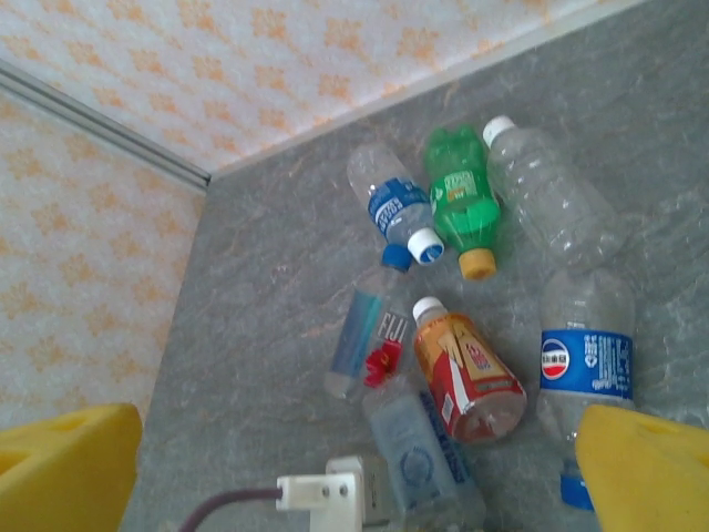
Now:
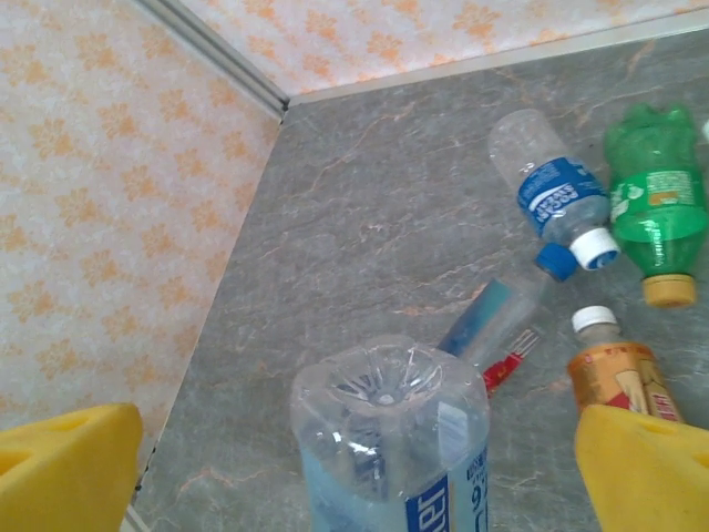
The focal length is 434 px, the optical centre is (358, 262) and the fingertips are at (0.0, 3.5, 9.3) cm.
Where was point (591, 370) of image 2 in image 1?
[422, 344]
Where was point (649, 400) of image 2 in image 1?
[462, 349]
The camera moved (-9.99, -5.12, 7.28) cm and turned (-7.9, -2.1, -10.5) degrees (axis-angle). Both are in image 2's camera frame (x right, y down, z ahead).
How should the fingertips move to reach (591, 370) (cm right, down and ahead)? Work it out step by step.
Match in image 1: (422, 344)
Lens distortion: small
Corrected for the turn = (422, 344) rotated by (7.9, 2.1, 10.5) degrees = (427, 295)
Disparity in x = 427 - 591 = -164 px
Pixels from centre = 427 - 358 = 69 px
Depth = (focal length * move right - pixels from centre * move ahead) / disparity = (434 * (-9.99) - 69 * 7.28) / (-164) = (-4335.66 - 502.32) / (-164) = -4837.98 / (-164) = 29.5 cm
Right of the camera = (x - centre x) * depth / focal length = (591 - 358) * 29.5 / 434 = 15.8 cm
Down from the camera = (y - centre y) * depth / focal length = (370 - 262) * 29.5 / 434 = 7.3 cm
Offset = (right, down, depth) - fingertips = (15.8, 7.3, 29.5) - (0.0, 3.5, 9.3) = (15.8, 3.8, 20.2) cm
Between the fingers? no
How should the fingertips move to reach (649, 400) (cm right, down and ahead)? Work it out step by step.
Match in image 1: (462, 349)
Lens distortion: small
Corrected for the turn = (462, 349) rotated by (7.9, 2.1, 10.5) degrees = (465, 307)
Disparity in x = 465 - 649 = -184 px
Pixels from centre = 465 - 358 = 107 px
Depth = (focal length * move right - pixels from centre * move ahead) / disparity = (434 * (-9.99) - 107 * 7.28) / (-184) = (-4335.66 - 778.96) / (-184) = -5114.62 / (-184) = 27.8 cm
Right of the camera ~ 18.9 cm
Down from the camera ~ 9.0 cm
Offset = (right, down, depth) - fingertips = (18.9, 9.0, 27.8) - (0.0, 3.5, 9.3) = (18.9, 5.5, 18.5) cm
Between the fingers? no
